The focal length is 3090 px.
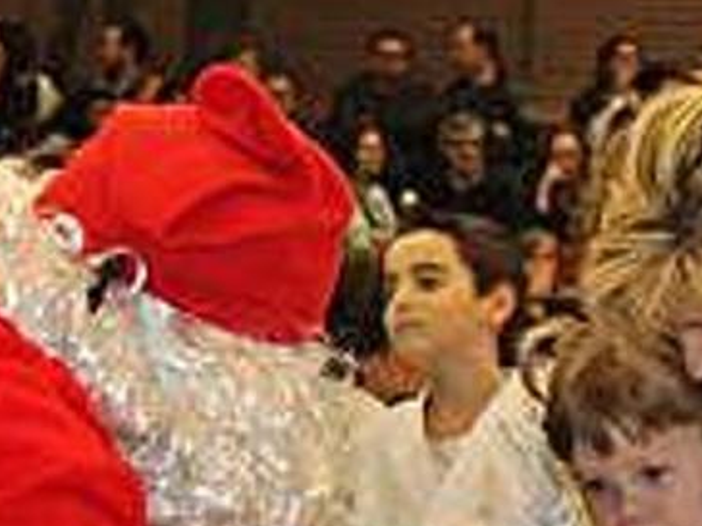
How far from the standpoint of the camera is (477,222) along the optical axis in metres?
6.37

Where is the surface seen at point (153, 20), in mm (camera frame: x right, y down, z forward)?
(-780, -960, 12243)

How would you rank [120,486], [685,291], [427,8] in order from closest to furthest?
1. [120,486]
2. [685,291]
3. [427,8]

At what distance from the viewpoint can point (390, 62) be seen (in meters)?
11.9

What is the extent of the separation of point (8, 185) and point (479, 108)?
8.73 m

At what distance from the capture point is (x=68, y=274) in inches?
95.6

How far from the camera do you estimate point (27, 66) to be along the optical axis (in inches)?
477

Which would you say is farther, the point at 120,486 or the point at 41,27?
the point at 41,27

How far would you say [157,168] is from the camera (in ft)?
8.12

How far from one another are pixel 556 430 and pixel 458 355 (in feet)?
6.48

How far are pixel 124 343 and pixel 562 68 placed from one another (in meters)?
9.70

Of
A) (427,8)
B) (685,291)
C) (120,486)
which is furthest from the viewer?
(427,8)

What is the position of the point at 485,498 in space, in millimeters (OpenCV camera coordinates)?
(211, 371, 4871)

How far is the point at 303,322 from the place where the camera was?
253 cm

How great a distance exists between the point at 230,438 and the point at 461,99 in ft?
29.4

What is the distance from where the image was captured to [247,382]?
2.50m

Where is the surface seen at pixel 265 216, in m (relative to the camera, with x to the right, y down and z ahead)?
(-0.07, -0.04, 2.45)

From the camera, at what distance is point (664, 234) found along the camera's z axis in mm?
2964

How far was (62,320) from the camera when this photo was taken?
7.93 ft

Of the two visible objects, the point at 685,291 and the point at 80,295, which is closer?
the point at 80,295

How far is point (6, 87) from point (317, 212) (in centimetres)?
967

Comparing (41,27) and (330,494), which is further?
(41,27)

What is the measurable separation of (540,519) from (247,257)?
2.40 meters
